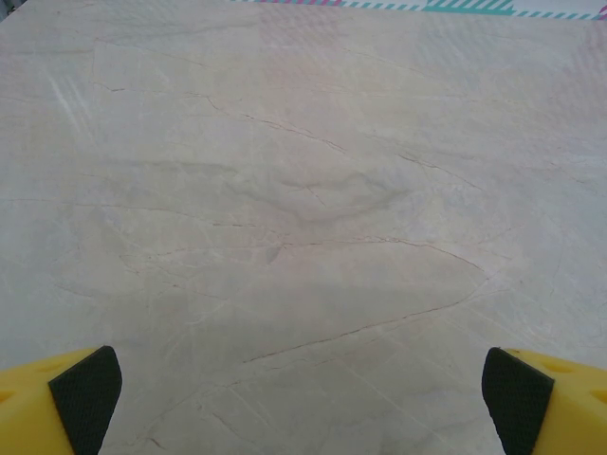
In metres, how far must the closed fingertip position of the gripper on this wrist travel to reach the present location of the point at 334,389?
0.059

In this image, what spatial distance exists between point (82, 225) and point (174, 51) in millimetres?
175

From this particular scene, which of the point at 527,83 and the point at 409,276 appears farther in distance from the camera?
the point at 527,83

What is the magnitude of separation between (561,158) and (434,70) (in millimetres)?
114

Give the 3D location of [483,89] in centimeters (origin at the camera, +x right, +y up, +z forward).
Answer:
(13.6, 10.3, 27.2)

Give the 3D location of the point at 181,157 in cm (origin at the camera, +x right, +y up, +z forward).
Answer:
(-6.9, 4.2, 22.0)

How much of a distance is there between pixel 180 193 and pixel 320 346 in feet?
0.365

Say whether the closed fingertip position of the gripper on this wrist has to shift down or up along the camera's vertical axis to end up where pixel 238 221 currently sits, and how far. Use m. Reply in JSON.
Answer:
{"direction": "up", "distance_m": 0.039}

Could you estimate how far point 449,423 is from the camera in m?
0.137

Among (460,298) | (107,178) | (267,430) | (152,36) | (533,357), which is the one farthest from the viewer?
(152,36)

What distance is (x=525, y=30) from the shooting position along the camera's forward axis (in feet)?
1.082

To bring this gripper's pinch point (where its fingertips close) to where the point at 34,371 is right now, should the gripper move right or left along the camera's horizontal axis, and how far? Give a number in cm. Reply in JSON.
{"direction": "left", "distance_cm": 5.5}

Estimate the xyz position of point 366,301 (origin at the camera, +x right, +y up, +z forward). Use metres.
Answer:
(0.031, -0.033, 0.166)

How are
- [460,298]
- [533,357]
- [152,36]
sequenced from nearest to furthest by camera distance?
[533,357] → [460,298] → [152,36]

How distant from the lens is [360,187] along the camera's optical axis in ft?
0.685

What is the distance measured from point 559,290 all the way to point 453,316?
0.054m

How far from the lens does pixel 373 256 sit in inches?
7.12

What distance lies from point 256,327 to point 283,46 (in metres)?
0.239

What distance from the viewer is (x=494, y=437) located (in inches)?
5.28

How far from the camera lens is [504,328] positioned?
16.0 centimetres

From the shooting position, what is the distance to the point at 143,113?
24.5 centimetres

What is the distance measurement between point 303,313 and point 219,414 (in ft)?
0.169

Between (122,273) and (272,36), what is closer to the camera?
(122,273)

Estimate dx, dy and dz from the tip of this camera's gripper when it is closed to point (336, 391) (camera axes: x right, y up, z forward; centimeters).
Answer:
(1.4, -2.7, 5.0)

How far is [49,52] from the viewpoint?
0.289 metres

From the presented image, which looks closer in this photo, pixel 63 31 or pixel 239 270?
pixel 239 270

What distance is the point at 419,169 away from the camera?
21.9 cm
